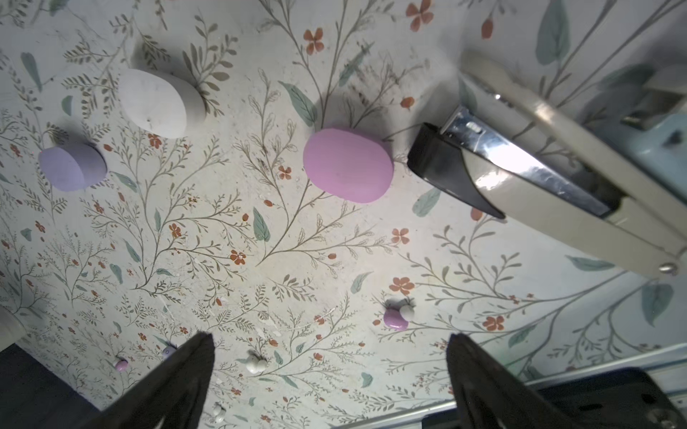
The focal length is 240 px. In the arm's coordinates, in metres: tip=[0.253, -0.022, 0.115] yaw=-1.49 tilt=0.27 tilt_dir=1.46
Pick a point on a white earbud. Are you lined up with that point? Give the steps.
White earbud: pixel (256, 364)
Going straight down, the gripper lands at: (371, 222)
Error right in the image ~ -0.133 m
Error up in the image ~ -0.205 m
Image right, in the arm's axes = (cos(yaw), sin(yaw)) = (cos(-1.49), sin(-1.49)) = (0.081, -0.997)
Image up, in the arm's axes = (-sin(yaw), cos(yaw)) = (0.997, 0.081)
Move = error right * image right + error up * image up = -0.133 * (0.081, -0.997) + (-0.205) * (0.997, 0.081) = (-0.215, 0.116) m
Goal = tip + move = (0.253, -0.022) + (-0.215, 0.116) = (0.038, 0.094) m
Distance to move = sqrt((-0.215)**2 + 0.116**2) = 0.244 m
Lined up (within 0.02 m)? 0.244 >= 0.02, so no
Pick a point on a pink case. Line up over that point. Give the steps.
Pink case: pixel (347, 166)
Going straight down, the gripper lands at: (371, 222)
Error right in the image ~ -0.015 m
Error up in the image ~ 0.048 m
Image right, in the arm's axes = (cos(yaw), sin(yaw)) = (cos(-1.49), sin(-1.49)) = (0.081, -0.997)
Image up, in the arm's axes = (-sin(yaw), cos(yaw)) = (0.997, 0.081)
Move = error right * image right + error up * image up = -0.015 * (0.081, -0.997) + 0.048 * (0.997, 0.081) = (0.047, 0.019) m
Goal = tip + move = (0.253, -0.022) + (0.047, 0.019) = (0.300, -0.003) m
Distance to move = sqrt(0.047**2 + 0.019**2) = 0.051 m
Lined up to begin with (within 0.02 m)? 0.051 >= 0.02, so no
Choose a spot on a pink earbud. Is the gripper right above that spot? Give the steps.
Pink earbud: pixel (394, 320)
Going straight down, the gripper lands at: (371, 222)
Error right in the image ~ 0.027 m
Error up in the image ~ -0.079 m
Image right, in the arm's axes = (cos(yaw), sin(yaw)) = (cos(-1.49), sin(-1.49)) = (0.081, -0.997)
Image up, in the arm's axes = (-sin(yaw), cos(yaw)) = (0.997, 0.081)
Move = error right * image right + error up * image up = 0.027 * (0.081, -0.997) + (-0.079) * (0.997, 0.081) = (-0.077, -0.033) m
Goal = tip + move = (0.253, -0.022) + (-0.077, -0.033) = (0.176, -0.055) m
Distance to move = sqrt((-0.077)**2 + (-0.033)**2) = 0.084 m
Lined up (within 0.02 m)? 0.084 >= 0.02, so no
